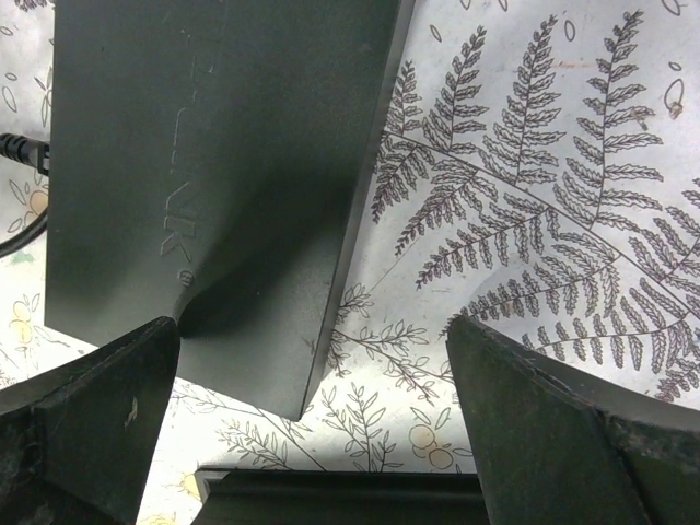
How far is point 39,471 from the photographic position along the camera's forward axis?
7.2 cm

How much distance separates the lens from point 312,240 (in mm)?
133

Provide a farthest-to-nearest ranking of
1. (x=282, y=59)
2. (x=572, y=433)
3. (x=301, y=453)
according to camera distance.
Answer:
(x=301, y=453) → (x=282, y=59) → (x=572, y=433)

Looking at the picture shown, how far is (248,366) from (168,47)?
0.316 feet

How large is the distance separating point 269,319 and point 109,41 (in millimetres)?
93

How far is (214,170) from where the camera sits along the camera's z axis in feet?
0.438

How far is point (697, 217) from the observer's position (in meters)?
0.135

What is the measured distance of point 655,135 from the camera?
0.132 metres

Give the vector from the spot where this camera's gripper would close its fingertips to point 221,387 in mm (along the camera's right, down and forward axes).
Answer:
(-30, 21, 2)

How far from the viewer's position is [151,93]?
0.432ft

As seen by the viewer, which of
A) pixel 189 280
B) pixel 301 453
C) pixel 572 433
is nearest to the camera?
pixel 572 433

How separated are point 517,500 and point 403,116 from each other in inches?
4.14

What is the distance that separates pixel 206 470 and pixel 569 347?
0.147m

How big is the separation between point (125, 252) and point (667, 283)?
0.533 feet

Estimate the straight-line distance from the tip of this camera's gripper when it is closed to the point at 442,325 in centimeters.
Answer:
4.3

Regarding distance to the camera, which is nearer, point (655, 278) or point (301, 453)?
point (655, 278)

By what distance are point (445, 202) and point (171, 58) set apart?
0.294 feet

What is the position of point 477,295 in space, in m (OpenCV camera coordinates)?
(0.040, 0.011, 0.153)

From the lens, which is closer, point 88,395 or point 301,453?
point 88,395

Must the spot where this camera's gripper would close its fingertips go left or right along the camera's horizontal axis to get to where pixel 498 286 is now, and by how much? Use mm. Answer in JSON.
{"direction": "right", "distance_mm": 58}

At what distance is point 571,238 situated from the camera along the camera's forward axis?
0.469ft

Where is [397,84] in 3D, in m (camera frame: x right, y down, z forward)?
(0.014, -0.053, 0.142)

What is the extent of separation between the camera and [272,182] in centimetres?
13.1

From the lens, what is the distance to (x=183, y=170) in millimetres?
135

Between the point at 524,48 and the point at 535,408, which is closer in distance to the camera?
the point at 535,408

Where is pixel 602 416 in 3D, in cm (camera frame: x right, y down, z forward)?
(3.8, 2.3, 7.4)

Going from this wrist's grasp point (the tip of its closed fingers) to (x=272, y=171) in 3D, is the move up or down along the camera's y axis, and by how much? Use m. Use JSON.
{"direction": "up", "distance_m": 0.045}
